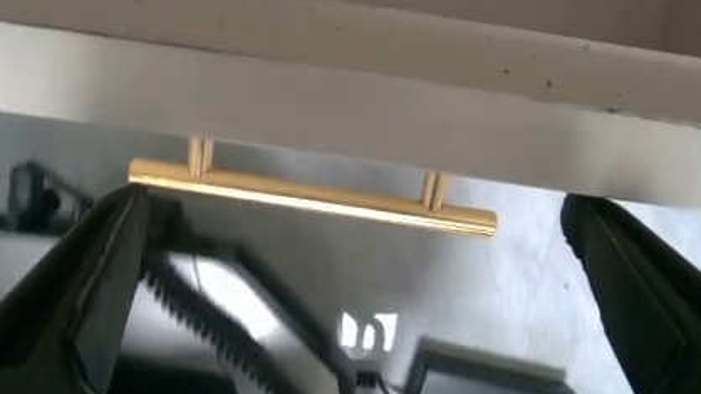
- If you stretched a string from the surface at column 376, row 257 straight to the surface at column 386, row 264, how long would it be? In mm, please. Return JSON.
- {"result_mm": 16}
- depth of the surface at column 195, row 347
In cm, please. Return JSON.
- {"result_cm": 43.7}
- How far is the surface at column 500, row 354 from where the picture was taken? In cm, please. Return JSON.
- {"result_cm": 74.0}
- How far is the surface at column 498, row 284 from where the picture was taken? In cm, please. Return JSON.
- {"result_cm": 71.7}
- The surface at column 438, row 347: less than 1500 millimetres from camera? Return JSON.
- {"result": true}
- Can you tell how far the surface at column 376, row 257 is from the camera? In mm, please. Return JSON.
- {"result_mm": 700}
